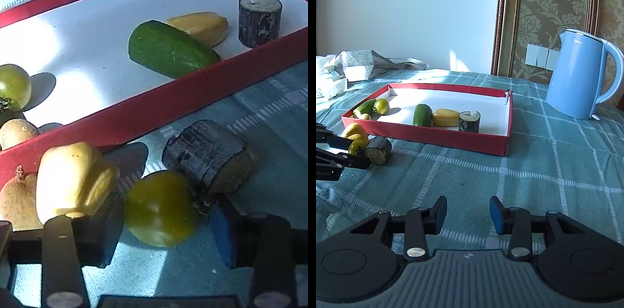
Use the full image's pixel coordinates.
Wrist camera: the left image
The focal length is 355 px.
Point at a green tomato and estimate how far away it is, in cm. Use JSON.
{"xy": [162, 216], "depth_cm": 13.3}
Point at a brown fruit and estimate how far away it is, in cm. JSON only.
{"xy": [18, 202], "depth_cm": 15.4}
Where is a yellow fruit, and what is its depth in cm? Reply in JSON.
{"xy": [73, 178], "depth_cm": 14.4}
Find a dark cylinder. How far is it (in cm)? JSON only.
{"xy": [259, 21], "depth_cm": 25.8}
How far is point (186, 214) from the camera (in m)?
0.137
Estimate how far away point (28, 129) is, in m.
0.186
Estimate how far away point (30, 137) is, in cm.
16.9
